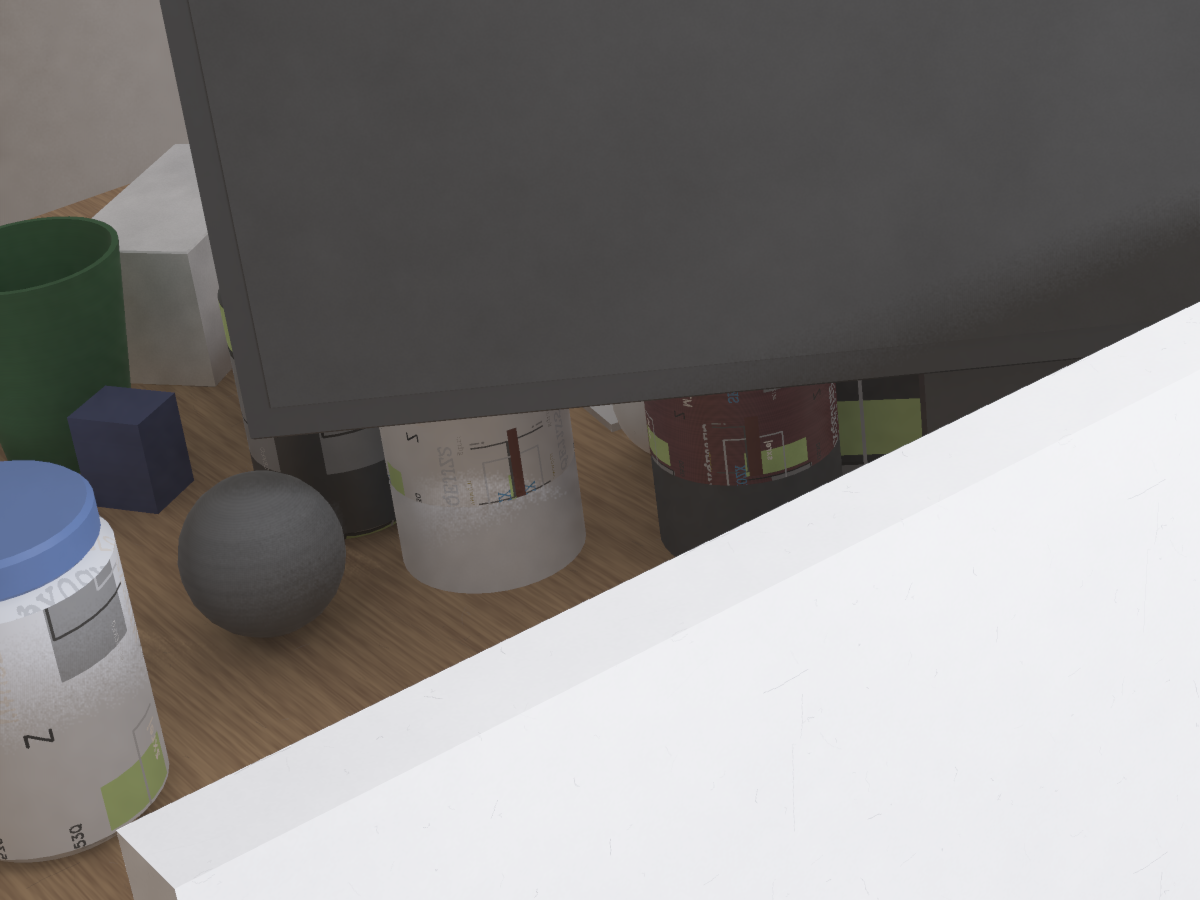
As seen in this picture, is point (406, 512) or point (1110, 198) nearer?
point (1110, 198)

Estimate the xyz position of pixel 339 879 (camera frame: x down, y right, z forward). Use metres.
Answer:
(0.068, -0.041, 0.389)

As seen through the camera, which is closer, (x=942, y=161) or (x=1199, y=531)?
(x=1199, y=531)

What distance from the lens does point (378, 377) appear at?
0.818 m

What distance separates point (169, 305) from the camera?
116.0 centimetres

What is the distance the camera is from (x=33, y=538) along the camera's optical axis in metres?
0.814

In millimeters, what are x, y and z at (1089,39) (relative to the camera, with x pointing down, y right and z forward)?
(-126, 151, 759)

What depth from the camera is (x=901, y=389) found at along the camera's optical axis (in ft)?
3.289

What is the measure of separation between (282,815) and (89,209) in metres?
1.060

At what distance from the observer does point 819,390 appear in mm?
952

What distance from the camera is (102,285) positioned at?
42.53 inches

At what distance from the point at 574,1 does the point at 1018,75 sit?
5.50 inches

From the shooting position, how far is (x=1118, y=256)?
794mm

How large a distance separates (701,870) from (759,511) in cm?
52.5

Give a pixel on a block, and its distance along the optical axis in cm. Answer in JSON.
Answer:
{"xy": [131, 448], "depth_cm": 105.9}

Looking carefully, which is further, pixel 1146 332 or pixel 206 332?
pixel 206 332

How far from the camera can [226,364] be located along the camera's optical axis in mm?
1185

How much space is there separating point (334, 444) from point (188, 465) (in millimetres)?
112
